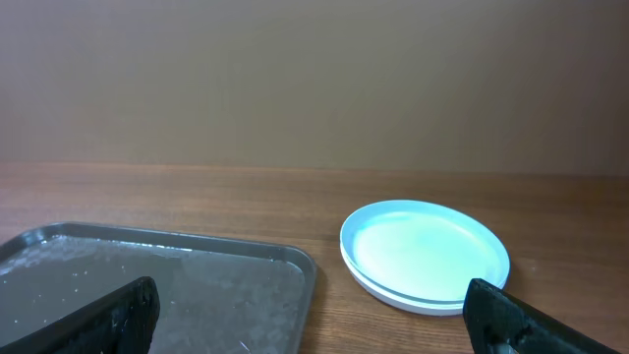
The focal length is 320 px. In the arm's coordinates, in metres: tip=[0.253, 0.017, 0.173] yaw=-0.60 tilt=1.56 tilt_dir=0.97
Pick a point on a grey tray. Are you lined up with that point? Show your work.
Grey tray: at (237, 284)
Going straight down, the gripper lands: below the picture
Error right in the picture ~ -0.086 m
Error up in the picture ~ 0.195 m
Picture right, in the arm's axes = (cos(yaw), sin(yaw)) = (cos(-0.60), sin(-0.60)) = (0.825, -0.565)
Picture up, in the arm's axes = (-sin(yaw), cos(yaw)) = (0.565, 0.825)
Move = error right * picture right + error up * picture up = -0.086 * (0.825, -0.565) + 0.195 * (0.565, 0.825) = (0.039, 0.209) m
Target = tip + move = (0.253, 0.017) + (0.039, 0.209) = (0.292, 0.226) m
Length of the move = sqrt(0.039**2 + 0.209**2) = 0.213 m
Lined up (within 0.02 m)? 0.213 >= 0.02, so no
